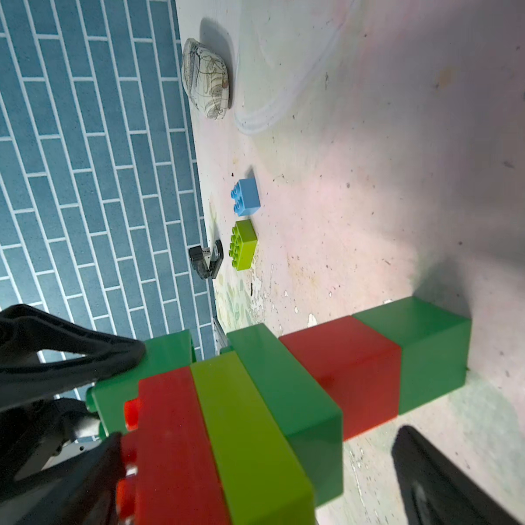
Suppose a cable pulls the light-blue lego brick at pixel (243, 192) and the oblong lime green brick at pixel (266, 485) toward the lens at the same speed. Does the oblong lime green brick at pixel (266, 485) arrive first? Yes.
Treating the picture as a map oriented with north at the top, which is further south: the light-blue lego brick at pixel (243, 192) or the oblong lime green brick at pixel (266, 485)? The oblong lime green brick.
